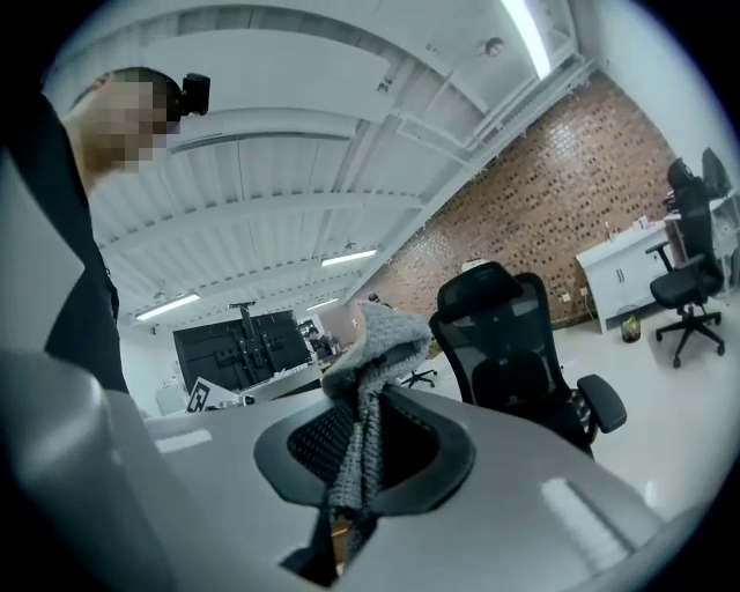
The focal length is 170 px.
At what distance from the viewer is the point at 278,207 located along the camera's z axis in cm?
173.2

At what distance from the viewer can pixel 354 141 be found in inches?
58.17

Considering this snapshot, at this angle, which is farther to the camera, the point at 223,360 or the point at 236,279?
the point at 236,279

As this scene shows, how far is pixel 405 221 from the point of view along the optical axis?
3.417 m

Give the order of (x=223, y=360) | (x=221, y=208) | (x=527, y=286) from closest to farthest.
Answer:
(x=527, y=286) → (x=223, y=360) → (x=221, y=208)

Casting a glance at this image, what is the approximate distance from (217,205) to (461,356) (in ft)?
8.152

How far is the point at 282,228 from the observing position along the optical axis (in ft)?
7.463

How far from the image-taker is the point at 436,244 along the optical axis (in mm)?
3029

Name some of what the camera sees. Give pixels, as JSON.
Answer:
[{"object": "grey cloth", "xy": [371, 346]}]

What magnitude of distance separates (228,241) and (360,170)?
6.473ft

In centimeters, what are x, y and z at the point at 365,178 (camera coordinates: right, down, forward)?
(-4.7, -157.8, 208.0)

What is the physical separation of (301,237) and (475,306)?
2.757 m

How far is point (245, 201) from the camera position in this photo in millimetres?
1550

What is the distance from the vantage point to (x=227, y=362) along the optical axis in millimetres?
1146

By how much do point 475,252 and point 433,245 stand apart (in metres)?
0.835

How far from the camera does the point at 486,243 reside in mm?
2281

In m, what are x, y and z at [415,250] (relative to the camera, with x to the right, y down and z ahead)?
(0.950, -0.947, 3.460)

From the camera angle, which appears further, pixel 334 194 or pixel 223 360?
pixel 334 194
